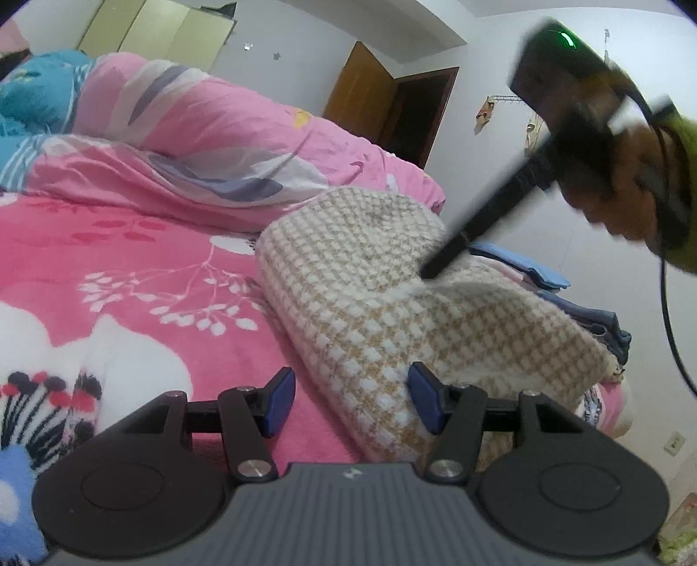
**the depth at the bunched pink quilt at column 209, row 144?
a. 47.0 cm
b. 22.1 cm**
a

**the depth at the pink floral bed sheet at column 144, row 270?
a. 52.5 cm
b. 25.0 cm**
b

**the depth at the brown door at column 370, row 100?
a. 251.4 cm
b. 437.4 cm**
a

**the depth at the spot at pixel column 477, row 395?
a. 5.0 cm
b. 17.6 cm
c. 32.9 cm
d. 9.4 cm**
d

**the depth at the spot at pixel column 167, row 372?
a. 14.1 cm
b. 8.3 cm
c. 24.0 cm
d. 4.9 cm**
a

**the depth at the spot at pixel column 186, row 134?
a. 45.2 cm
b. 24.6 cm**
a

